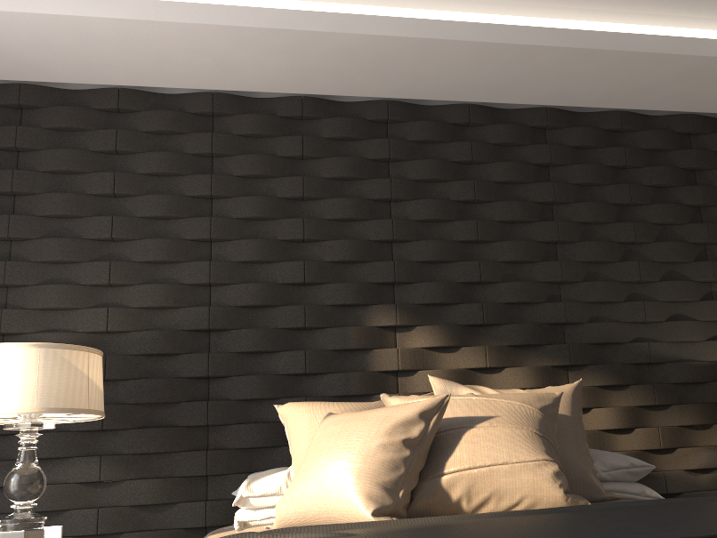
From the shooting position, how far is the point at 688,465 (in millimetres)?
3447

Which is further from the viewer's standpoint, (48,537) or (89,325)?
(89,325)

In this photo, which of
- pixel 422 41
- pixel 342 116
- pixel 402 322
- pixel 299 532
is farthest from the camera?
pixel 342 116

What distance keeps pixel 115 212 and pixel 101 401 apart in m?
1.01

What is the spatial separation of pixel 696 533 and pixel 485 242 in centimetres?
227

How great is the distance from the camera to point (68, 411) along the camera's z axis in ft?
8.70

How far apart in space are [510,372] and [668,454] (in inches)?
33.2

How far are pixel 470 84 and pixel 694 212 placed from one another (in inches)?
52.1

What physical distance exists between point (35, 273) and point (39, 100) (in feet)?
2.53

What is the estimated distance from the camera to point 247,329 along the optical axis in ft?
11.2

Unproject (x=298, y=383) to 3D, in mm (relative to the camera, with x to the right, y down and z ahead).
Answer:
(-254, 492, 3412)

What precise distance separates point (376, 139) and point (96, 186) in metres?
1.24

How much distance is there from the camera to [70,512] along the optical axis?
319 cm

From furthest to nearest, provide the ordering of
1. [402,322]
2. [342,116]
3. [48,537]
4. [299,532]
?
1. [342,116]
2. [402,322]
3. [48,537]
4. [299,532]

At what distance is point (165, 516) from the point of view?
3.23 m

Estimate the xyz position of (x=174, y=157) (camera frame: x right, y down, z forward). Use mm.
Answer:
(-800, -490, 3576)

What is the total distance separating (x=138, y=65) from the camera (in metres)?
3.46

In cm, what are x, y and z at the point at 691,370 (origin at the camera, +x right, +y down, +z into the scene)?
(157, 48, 355)

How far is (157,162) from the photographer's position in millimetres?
3559

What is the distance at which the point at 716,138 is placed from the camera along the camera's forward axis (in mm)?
3899

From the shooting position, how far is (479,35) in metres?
3.26

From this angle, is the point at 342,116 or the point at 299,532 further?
the point at 342,116

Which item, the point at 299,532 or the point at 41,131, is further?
the point at 41,131
